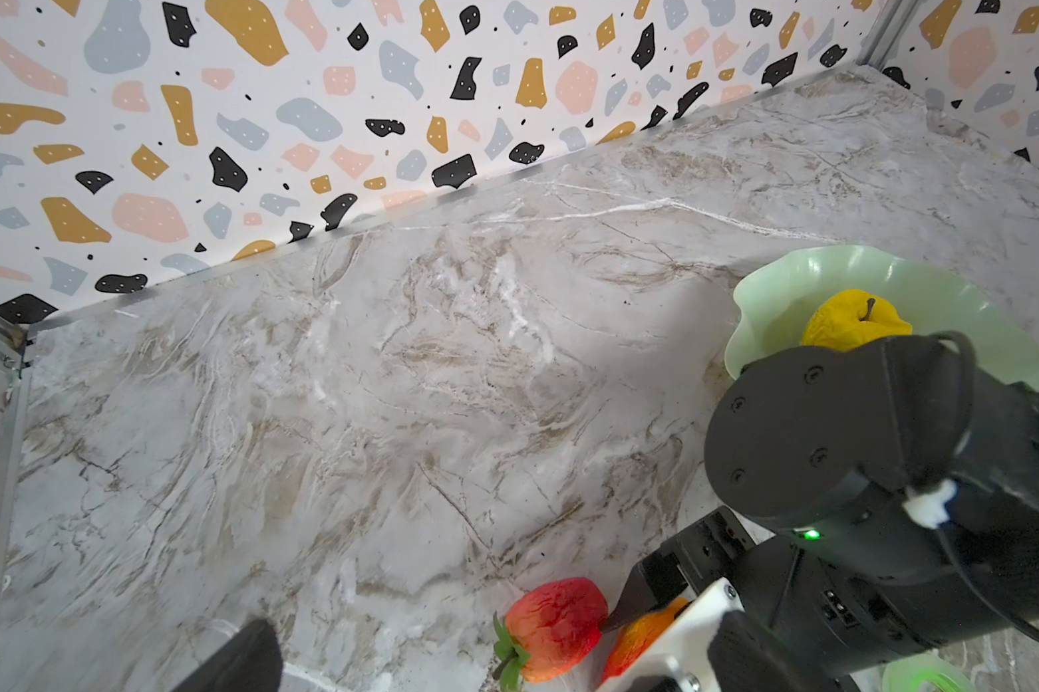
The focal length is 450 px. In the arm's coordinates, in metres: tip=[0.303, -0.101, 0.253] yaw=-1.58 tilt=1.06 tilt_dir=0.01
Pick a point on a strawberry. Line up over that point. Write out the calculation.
Strawberry: pixel (550, 630)
Where the gripper would land: (509, 687)
Offset right in the picture ≈ 0.026 m
Offset up in the picture ≈ 0.025 m
Picture right, in the arm's axes = (cos(yaw), sin(yaw)) = (cos(-1.58), sin(-1.58)) = (-0.009, -1.000)
Picture up, in the arm's axes = (-sin(yaw), cos(yaw)) = (1.000, -0.009)
Move = offset right × picture right + offset up × picture up = 0.026 × (-0.009, -1.000) + 0.025 × (1.000, -0.009) = (0.025, -0.026) m
New position = tip + move = (0.303, -0.101) + (0.025, -0.026) = (0.328, -0.127) m
Distance to move = √(0.025² + (-0.026)²) = 0.036 m
Already lined up (within 0.02 m)? 0.036 ≥ 0.02, so no
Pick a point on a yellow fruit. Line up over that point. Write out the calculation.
Yellow fruit: pixel (856, 317)
Where the gripper would land: (509, 687)
Offset right in the picture ≈ 0.280 m
Offset up in the picture ≈ 0.222 m
Picture right, in the arm's axes = (cos(yaw), sin(yaw)) = (cos(-1.58), sin(-1.58)) = (-0.009, -1.000)
Picture up, in the arm's axes = (-sin(yaw), cos(yaw)) = (1.000, -0.009)
Move = offset right × picture right + offset up × picture up = 0.280 × (-0.009, -1.000) + 0.222 × (1.000, -0.009) = (0.219, -0.282) m
New position = tip + move = (0.303, -0.101) + (0.219, -0.282) = (0.522, -0.383) m
Distance to move = √(0.219² + (-0.282)²) = 0.357 m
Already lined up (within 0.02 m)? 0.357 ≥ 0.02, so no
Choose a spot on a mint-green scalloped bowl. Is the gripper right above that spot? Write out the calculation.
Mint-green scalloped bowl: pixel (780, 295)
Where the gripper would land: (509, 687)
Offset right in the picture ≈ 0.246 m
Offset up in the picture ≈ 0.265 m
Picture right, in the arm's axes = (cos(yaw), sin(yaw)) = (cos(-1.58), sin(-1.58)) = (-0.009, -1.000)
Picture up, in the arm's axes = (-sin(yaw), cos(yaw)) = (1.000, -0.009)
Move = offset right × picture right + offset up × picture up = 0.246 × (-0.009, -1.000) + 0.265 × (1.000, -0.009) = (0.263, -0.248) m
New position = tip + move = (0.303, -0.101) + (0.263, -0.248) = (0.566, -0.349) m
Distance to move = √(0.263² + (-0.248)²) = 0.361 m
Lined up (within 0.02 m)? 0.361 ≥ 0.02, so no
